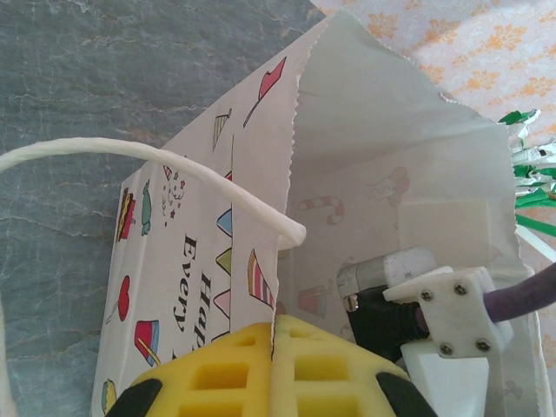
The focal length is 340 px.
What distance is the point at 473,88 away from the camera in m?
0.64

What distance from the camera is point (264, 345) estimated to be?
74 millimetres

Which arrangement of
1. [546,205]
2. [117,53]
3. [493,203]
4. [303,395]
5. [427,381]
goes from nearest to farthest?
1. [303,395]
2. [427,381]
3. [493,203]
4. [117,53]
5. [546,205]

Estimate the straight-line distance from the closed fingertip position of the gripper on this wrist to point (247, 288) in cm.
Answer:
1.7

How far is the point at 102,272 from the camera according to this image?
292mm

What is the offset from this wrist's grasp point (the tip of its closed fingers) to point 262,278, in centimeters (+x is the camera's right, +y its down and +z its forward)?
(-0.4, -1.5, 0.2)

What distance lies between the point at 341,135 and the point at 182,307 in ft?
0.40

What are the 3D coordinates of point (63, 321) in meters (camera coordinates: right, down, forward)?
(-0.168, 0.090, 0.271)

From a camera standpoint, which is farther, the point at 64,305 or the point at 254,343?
the point at 64,305

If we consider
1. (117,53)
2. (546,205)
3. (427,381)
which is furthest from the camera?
(546,205)

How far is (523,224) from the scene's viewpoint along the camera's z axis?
380 millimetres

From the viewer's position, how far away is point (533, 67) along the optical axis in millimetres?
568

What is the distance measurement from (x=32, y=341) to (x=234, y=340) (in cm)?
26.1

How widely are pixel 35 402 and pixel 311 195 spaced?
0.26m

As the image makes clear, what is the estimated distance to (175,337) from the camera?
14.7 cm

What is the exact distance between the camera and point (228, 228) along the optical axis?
123mm

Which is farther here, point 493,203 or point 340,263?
point 340,263

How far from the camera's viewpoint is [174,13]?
36.6cm

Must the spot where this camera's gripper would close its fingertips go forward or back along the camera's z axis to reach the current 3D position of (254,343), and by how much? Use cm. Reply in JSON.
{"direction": "back", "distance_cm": 1.8}

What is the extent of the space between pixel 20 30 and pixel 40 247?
0.18 m

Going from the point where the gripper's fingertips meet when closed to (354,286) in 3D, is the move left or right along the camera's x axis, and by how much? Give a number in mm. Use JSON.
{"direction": "right", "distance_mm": 27}

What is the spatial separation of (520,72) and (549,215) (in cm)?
32.0

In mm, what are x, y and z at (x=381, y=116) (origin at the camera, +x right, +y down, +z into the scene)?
(53, -45, 167)

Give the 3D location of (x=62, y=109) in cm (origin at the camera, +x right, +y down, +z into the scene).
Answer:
(-18.0, -8.5, 29.0)

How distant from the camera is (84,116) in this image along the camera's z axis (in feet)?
0.98

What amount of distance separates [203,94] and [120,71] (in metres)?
0.09
